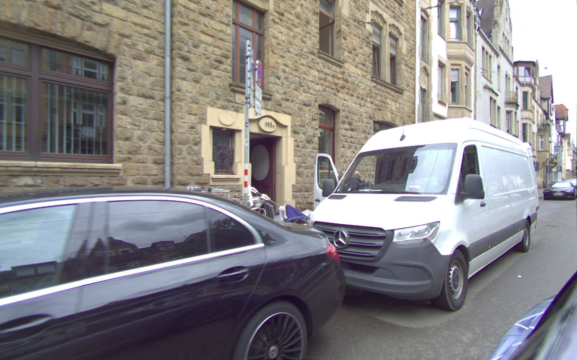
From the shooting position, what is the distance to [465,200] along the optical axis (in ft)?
12.7

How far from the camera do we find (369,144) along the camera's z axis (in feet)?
17.2

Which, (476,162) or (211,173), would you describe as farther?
(211,173)

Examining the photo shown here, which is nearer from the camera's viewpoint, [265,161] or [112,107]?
[112,107]

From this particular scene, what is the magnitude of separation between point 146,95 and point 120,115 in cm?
63

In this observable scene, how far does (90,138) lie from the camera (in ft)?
17.9

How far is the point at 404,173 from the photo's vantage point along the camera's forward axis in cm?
556

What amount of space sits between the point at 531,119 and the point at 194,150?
41.1m

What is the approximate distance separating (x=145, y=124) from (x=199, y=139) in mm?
1053

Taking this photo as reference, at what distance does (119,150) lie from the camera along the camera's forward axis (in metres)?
5.38

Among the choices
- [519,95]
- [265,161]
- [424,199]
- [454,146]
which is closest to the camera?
[424,199]

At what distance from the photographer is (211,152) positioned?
649cm

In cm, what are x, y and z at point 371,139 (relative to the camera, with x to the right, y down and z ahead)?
(156, -63, 534)

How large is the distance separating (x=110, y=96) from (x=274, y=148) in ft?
13.3

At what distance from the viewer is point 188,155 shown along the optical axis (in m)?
6.08

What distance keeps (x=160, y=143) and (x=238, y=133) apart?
5.88ft

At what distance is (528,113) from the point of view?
33.6 metres

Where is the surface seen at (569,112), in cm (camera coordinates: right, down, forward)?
(6260, -1362, 6558)

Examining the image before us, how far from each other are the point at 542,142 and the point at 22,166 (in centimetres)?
5622

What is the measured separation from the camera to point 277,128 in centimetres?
786

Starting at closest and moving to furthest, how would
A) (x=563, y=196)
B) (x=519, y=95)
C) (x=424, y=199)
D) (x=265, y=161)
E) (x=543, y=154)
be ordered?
(x=424, y=199) → (x=265, y=161) → (x=563, y=196) → (x=519, y=95) → (x=543, y=154)

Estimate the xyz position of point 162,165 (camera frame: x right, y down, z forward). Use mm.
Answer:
(-2412, -214, 5882)
